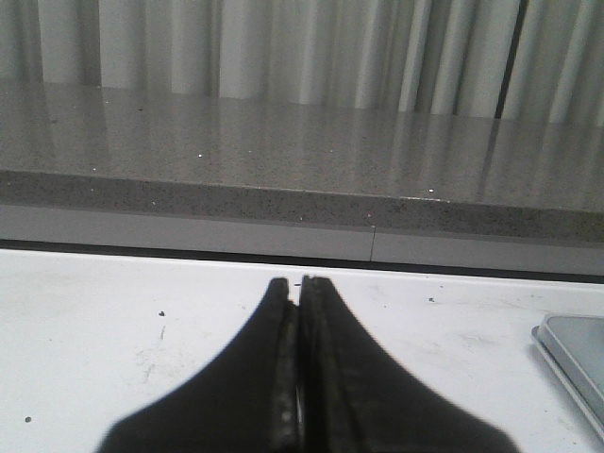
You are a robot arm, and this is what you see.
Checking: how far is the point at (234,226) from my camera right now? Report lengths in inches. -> 21.4 inches
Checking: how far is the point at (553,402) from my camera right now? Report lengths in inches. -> 14.7 inches
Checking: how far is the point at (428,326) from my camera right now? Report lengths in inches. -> 18.0 inches
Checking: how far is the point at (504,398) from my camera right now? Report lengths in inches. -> 14.7 inches
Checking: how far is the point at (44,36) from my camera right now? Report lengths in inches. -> 40.6 inches
